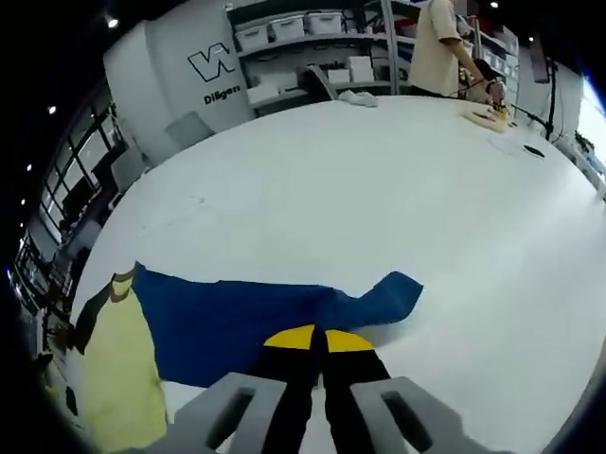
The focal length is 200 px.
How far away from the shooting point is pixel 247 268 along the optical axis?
22.4cm

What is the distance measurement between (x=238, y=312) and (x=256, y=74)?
8.251ft

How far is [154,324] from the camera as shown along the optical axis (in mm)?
180

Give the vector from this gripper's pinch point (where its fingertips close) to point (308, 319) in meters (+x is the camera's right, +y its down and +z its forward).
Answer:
(-0.017, 0.016, 0.035)

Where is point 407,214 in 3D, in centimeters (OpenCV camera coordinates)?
(11.7, -2.9, 23.3)

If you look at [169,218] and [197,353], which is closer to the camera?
[197,353]

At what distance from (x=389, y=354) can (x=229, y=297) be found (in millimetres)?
171

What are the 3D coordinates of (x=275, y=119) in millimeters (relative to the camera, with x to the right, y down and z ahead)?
(-155, -454, 662)

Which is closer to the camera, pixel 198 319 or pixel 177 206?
pixel 198 319

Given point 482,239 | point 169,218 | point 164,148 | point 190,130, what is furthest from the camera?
point 164,148

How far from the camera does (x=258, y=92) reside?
4.610 ft

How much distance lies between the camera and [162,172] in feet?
2.011

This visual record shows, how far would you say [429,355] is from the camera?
0.127 metres

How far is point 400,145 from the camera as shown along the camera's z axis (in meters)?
0.360

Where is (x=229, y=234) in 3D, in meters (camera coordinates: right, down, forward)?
(-0.123, -0.004, 0.269)

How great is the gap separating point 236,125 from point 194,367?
8.366 feet

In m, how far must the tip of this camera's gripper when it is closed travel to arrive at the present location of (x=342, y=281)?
0.067

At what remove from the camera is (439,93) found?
2.332ft

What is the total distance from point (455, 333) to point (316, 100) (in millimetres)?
1963

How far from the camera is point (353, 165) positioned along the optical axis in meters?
0.328

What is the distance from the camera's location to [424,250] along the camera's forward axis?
0.639ft

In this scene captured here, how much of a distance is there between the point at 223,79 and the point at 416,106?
2.215 metres

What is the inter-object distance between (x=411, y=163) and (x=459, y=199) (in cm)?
11.4

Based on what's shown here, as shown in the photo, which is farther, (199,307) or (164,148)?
(164,148)

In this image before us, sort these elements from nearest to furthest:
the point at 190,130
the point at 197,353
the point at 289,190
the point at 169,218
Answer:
the point at 197,353, the point at 289,190, the point at 169,218, the point at 190,130

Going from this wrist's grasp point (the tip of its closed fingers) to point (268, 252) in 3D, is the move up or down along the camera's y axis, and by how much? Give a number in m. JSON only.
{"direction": "up", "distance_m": 0.037}

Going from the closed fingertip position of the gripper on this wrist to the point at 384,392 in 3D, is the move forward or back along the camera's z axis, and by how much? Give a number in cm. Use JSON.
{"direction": "back", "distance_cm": 7.9}
